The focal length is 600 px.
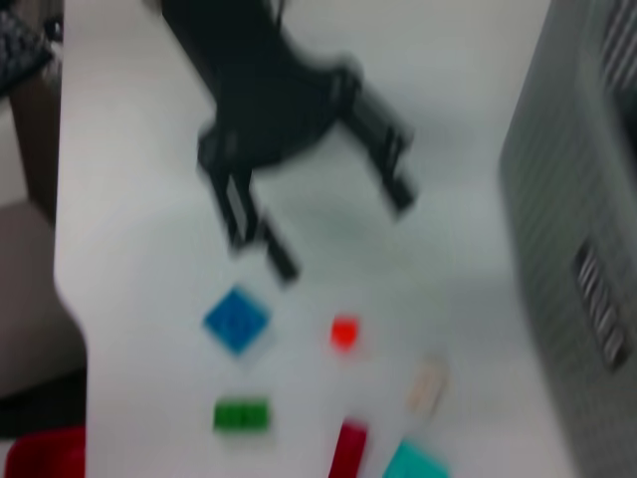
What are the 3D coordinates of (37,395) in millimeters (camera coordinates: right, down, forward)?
(-525, 279, 1112)

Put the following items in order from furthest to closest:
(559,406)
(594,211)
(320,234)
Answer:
(320,234), (559,406), (594,211)

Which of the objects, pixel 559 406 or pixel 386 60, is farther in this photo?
pixel 386 60

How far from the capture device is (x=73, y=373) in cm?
107.4

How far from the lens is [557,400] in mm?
347

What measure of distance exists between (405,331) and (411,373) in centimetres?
2.8

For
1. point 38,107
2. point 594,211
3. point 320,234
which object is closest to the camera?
point 594,211

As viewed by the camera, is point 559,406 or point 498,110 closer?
point 559,406

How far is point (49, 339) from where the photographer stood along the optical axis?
0.924m

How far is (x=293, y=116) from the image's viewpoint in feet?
0.941

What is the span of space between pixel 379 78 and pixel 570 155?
23.3cm

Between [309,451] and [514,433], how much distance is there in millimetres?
124

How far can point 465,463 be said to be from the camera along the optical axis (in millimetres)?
359

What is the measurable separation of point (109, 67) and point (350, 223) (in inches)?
9.72

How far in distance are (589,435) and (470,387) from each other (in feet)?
0.267

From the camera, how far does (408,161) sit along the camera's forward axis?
45.1cm

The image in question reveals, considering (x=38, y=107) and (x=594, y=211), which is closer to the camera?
(x=594, y=211)

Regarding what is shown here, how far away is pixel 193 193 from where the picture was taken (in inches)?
17.58

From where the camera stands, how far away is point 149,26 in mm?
520

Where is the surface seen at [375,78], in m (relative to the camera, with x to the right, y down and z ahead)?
(0.041, -0.133, 0.486)

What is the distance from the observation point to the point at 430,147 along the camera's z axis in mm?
455

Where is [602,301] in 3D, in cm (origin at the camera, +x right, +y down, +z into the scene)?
(12.6, 2.6, 27.5)

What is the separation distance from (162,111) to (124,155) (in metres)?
0.048
